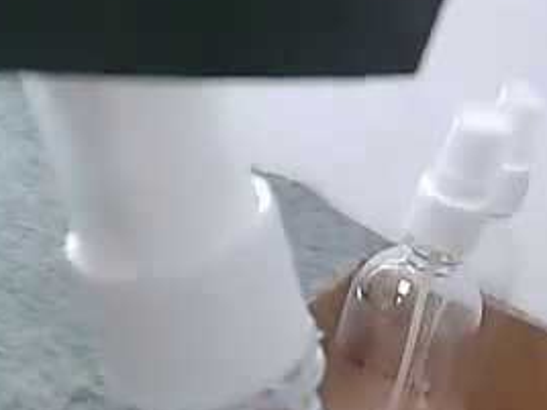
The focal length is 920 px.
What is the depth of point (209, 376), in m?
0.10
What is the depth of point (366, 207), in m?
0.55
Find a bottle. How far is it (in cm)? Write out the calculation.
Pixel: (413, 306)
Edges: (359, 270), (481, 294)
Size in pixels = √((481 − 359)² + (294 − 270)²) = 124 px
Physical size ≈ 3.9 cm
Depth = focal length × physical size / size in pixels = 920 × 3.9 / 124 = 28.9 cm
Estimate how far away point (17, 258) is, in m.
0.43
